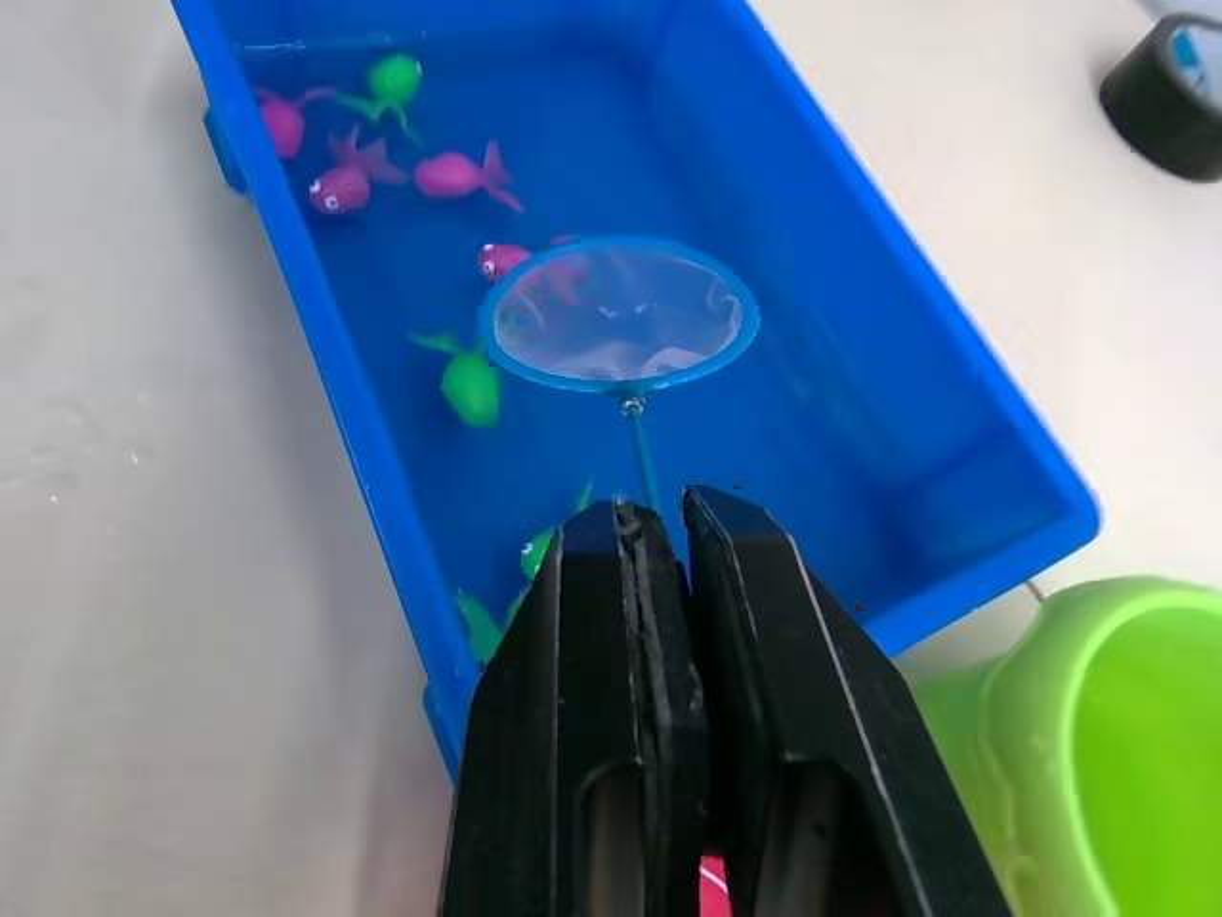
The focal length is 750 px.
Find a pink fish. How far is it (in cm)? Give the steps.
Location: (443, 176)
Edges: (420, 163), (510, 177)
Size in the image = √((510 - 420)² + (177 - 163)²) = 91 px
True size ≈ 3.3 cm
Depth = focal length · true size / size in the image = 750 · 3.3 / 91 = 27.2 cm
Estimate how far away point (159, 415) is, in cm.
23.1
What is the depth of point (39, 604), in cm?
20.3
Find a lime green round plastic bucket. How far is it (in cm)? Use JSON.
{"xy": [1079, 835], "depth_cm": 15.2}
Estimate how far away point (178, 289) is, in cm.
24.7
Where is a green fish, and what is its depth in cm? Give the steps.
Location: (468, 381)
Edges: (442, 335), (493, 424)
Size in the image = √((493 - 442)² + (424 - 335)²) = 103 px
True size ≈ 3.3 cm
Depth = focal length · true size / size in the image = 750 · 3.3 / 103 = 24.0 cm
